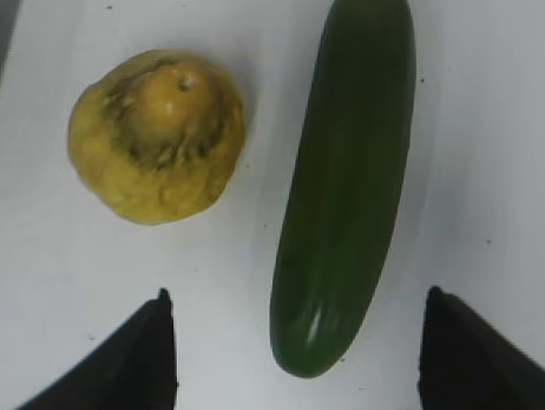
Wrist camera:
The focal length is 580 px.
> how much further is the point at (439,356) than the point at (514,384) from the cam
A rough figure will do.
Looks like 2 centimetres.
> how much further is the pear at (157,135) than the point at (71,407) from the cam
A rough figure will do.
Looks like 13 centimetres.
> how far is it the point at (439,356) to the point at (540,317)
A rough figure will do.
Approximately 19 centimetres.
